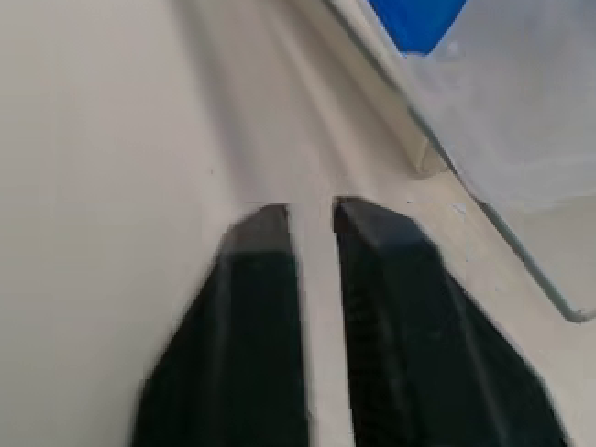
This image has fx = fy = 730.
[request] is pixel 422,246 more distant from the lens than pixel 231,11
True or false?
[reply] False.
[request] how far is pixel 186,334 from pixel 354,204 in real life
[inches]
[reply] I get 1.2 inches.
[request] From this vantage point, how far off is pixel 270,33? [inches]
[reply] Roughly 9.4 inches.
[request] How do pixel 186,334 and pixel 354,204 compare, which is closer to the camera?
[reply] pixel 186,334
[request] What is the depth value of pixel 153,43? [inches]
[reply] Maybe 9.2 inches.
